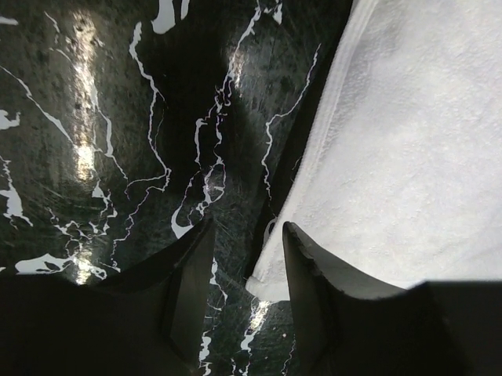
Question: The towel at (396, 191), relative to the gripper: left side or right side?
Answer: right

Question: How much more must the gripper move forward for its fingers to be level with the towel at (396, 191), in cm? Number only.
Answer: 3.8

